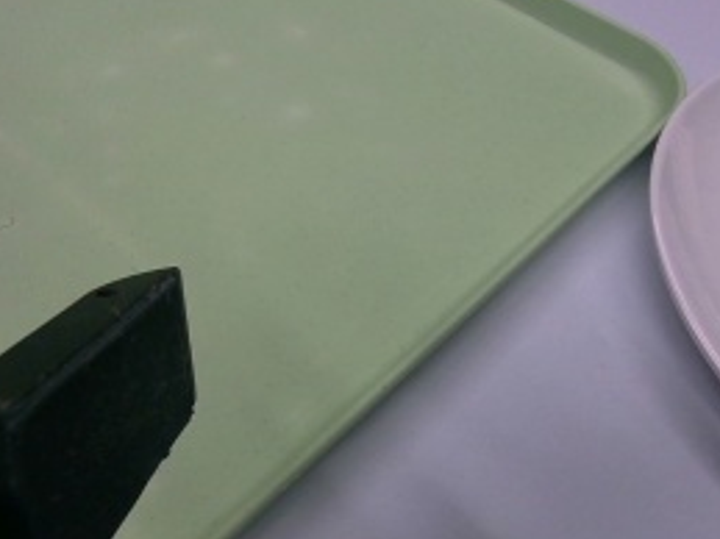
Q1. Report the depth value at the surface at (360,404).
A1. ~6.1in

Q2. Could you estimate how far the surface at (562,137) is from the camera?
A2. ~8.5in

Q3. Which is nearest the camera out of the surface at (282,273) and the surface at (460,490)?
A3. The surface at (460,490)

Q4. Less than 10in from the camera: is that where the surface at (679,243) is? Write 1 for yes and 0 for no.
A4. 1

